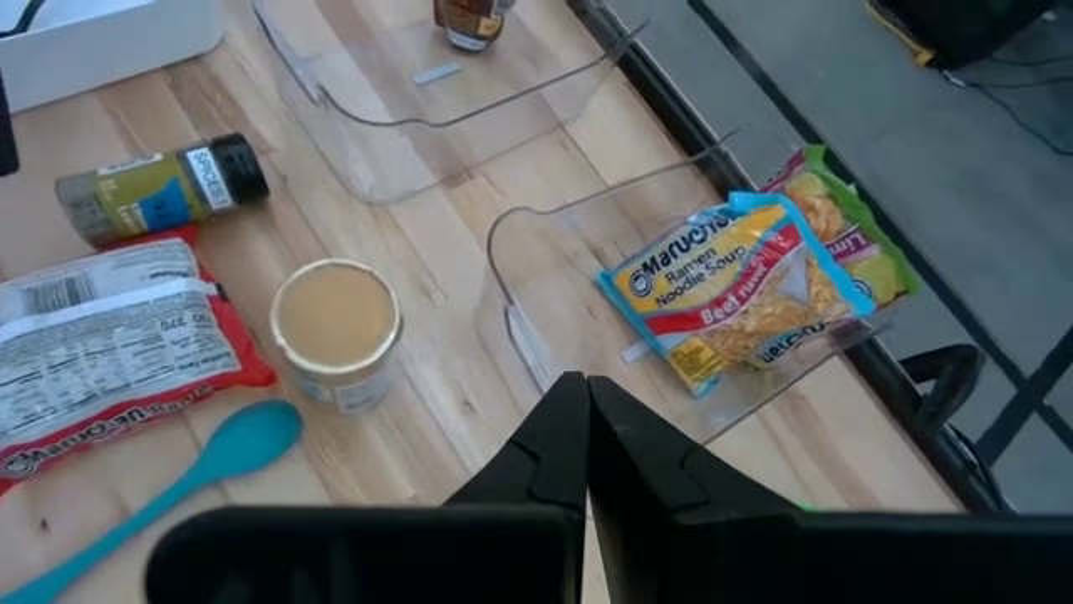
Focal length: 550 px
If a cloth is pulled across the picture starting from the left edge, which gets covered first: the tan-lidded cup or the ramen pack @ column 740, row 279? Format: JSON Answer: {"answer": "the tan-lidded cup"}
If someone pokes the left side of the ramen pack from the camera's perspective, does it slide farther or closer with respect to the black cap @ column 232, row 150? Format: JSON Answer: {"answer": "farther"}
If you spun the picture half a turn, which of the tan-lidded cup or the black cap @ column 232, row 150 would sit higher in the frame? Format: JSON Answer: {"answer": "the tan-lidded cup"}
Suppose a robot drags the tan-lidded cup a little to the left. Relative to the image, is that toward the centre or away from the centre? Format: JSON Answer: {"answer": "away from the centre"}
